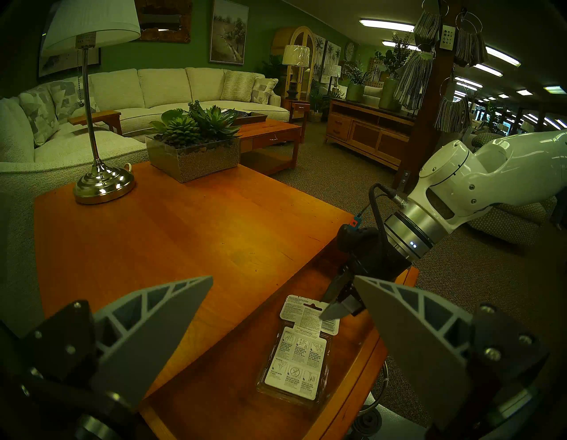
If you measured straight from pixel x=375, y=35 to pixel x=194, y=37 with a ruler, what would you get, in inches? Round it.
168 inches

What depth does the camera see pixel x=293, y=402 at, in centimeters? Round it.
26 centimeters

